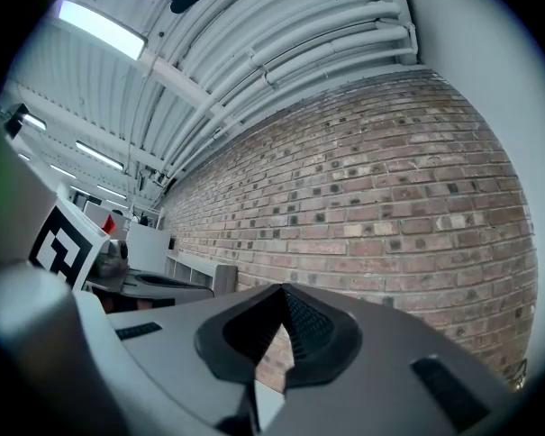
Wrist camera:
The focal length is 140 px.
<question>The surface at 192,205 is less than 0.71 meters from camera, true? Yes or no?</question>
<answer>no</answer>
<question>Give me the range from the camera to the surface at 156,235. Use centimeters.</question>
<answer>I'd estimate 128.9 centimeters.</answer>
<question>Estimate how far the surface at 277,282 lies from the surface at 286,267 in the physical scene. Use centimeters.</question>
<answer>About 7.8 centimeters apart.</answer>
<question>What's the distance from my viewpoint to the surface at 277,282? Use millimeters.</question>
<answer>541 millimeters from the camera.</answer>
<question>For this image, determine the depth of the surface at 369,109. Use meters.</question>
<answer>Depth: 0.500 meters.</answer>
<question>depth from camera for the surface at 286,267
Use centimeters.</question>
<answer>The surface at 286,267 sits about 53.8 centimeters away.</answer>
